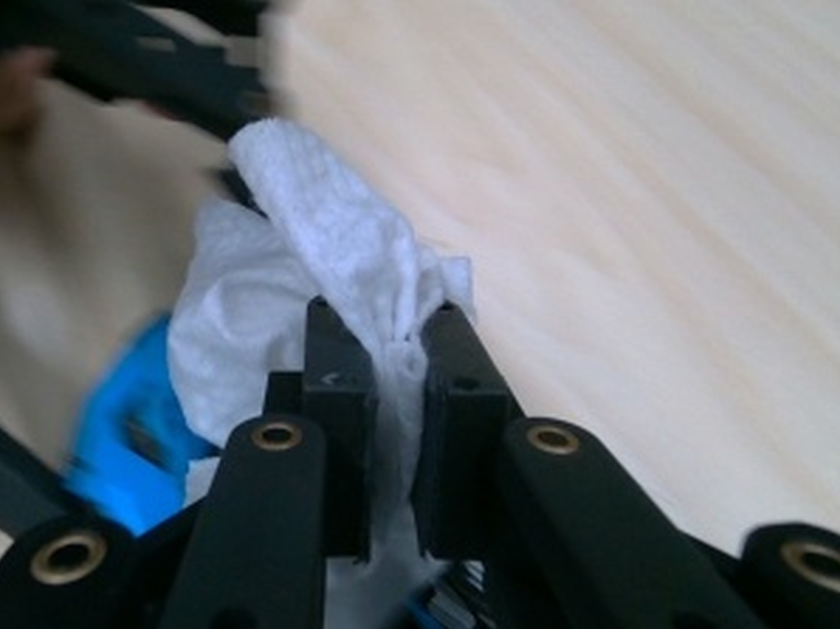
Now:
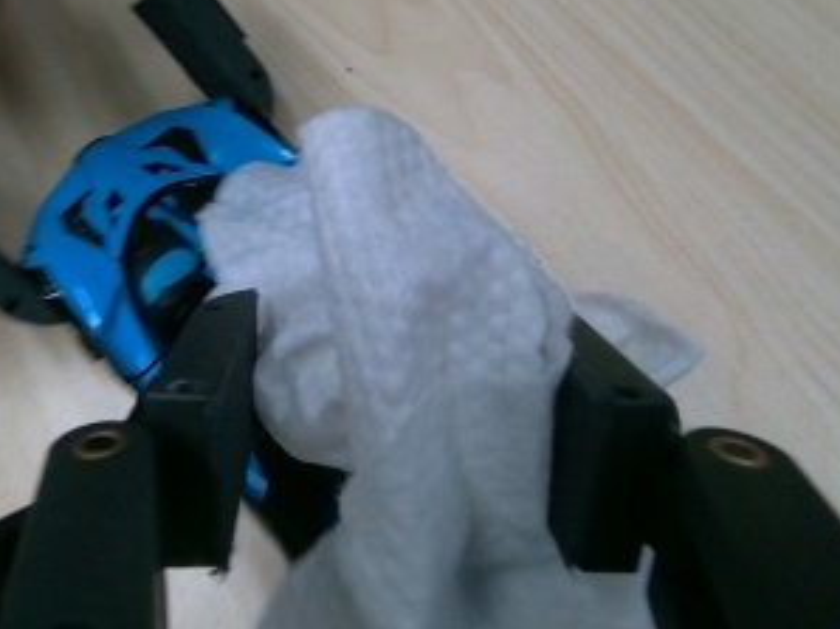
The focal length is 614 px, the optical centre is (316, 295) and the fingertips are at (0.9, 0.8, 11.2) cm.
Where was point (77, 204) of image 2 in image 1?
[135, 406]
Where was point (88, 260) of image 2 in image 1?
[152, 485]
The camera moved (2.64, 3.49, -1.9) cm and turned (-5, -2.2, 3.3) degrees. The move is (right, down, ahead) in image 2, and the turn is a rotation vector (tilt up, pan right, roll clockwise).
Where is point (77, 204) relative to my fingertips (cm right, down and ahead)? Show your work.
Same point in image 1: (135, 406)
Lens distortion: small
With the camera's turn undone = (135, 406) rotated by (5, 2.2, -3.3) degrees = (167, 360)
Disparity in y = 360 - 204 = 156 px
Pixels from centre = 360 - 295 = 65 px
Depth = (focal length * move down - pixels from centre * move ahead) / disparity = (614 * 3.49 - 65 * (-1.9)) / 156 = (2142.86 - (-123.5)) / 156 = 2266.36 / 156 = 14.5 cm
Right of the camera = (x - centre x) * depth / focal length = (77 - 316) * 14.5 / 614 = -5.6 cm
Down from the camera = (y - centre y) * depth / focal length = (204 - 295) * 14.5 / 614 = -2.1 cm
From the fingertips = (right, down, depth) - fingertips = (-5.6, -2.1, 14.5) - (0.9, 0.8, 11.2) = (-6.5, -2.9, 3.3) cm
Would the fingertips close on that exact spot? no
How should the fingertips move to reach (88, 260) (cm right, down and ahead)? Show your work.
Same point in image 1: (152, 485)
Lens distortion: small
With the camera's turn undone = (152, 485) rotated by (5, 2.2, -3.3) degrees = (190, 434)
Disparity in y = 434 - 260 = 174 px
Pixels from centre = 434 - 295 = 139 px
Depth = (focal length * move down - pixels from centre * move ahead) / disparity = (614 * 3.49 - 139 * (-1.9)) / 174 = (2142.86 - (-264.1)) / 174 = 2406.96 / 174 = 13.8 cm
Right of the camera = (x - centre x) * depth / focal length = (88 - 316) * 13.8 / 614 = -5.1 cm
Down from the camera = (y - centre y) * depth / focal length = (260 - 295) * 13.8 / 614 = -0.8 cm
From the fingertips = (right, down, depth) - fingertips = (-5.1, -0.8, 13.8) - (0.9, 0.8, 11.2) = (-6.0, -1.6, 2.6) cm
Would the fingertips close on that exact spot? no
